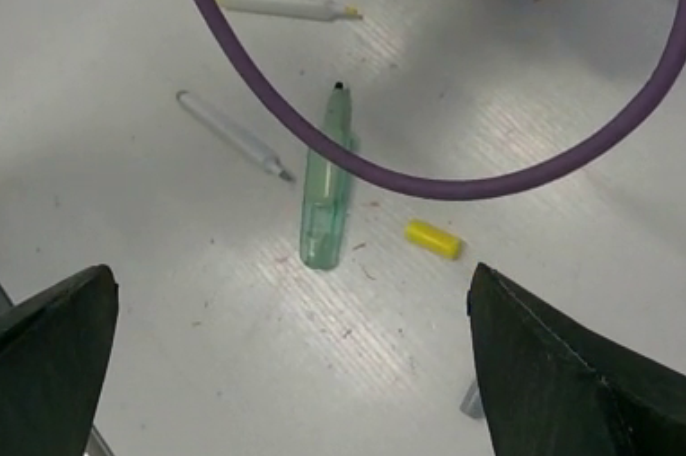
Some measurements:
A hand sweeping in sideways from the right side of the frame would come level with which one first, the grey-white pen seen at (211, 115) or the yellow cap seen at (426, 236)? the yellow cap
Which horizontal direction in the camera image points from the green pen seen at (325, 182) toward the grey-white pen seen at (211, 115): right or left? left
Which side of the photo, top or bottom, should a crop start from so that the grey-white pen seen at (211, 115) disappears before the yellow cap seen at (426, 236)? top
